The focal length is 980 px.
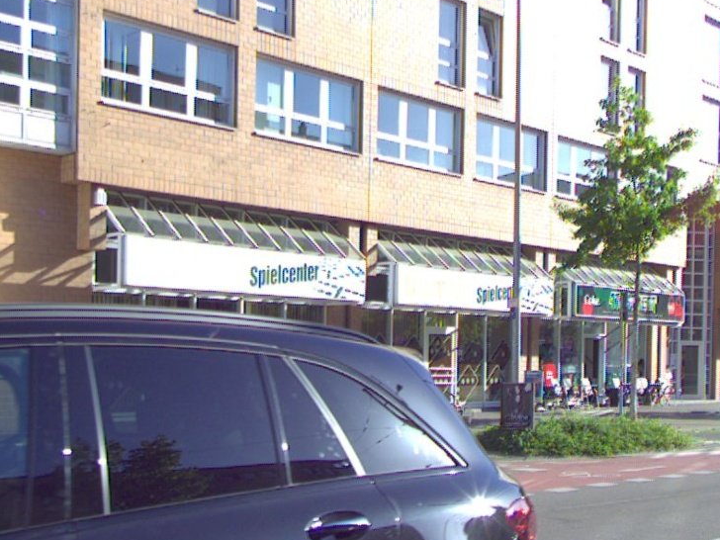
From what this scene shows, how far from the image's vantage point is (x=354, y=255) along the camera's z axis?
911 inches

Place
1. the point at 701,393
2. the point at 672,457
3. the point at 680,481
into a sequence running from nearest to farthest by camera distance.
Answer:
the point at 680,481 < the point at 672,457 < the point at 701,393

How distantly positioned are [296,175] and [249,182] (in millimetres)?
1411

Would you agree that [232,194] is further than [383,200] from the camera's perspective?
No

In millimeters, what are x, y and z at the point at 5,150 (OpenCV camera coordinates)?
(-6728, -2177, 18306)

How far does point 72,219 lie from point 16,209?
118 cm

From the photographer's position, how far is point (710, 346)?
3842 cm

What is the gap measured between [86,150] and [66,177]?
66cm

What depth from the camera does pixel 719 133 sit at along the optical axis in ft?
136

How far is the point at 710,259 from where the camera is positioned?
3867 cm

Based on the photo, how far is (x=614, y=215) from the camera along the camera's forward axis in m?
22.6

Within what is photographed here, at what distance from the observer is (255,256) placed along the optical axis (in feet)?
69.0

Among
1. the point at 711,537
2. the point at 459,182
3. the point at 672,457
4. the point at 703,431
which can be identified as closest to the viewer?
the point at 711,537

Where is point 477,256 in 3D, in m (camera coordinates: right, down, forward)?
(3.11, -0.31, 27.25)

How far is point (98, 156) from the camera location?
747 inches

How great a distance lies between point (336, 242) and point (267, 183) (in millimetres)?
2293

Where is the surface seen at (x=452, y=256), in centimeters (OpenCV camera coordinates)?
(245, -31, 2717)

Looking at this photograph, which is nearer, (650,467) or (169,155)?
(650,467)

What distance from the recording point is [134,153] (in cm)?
1958

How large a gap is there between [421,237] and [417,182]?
1.56 m

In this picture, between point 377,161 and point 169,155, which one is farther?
point 377,161

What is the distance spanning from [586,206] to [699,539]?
14929 millimetres

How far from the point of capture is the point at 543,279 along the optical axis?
28.5 meters
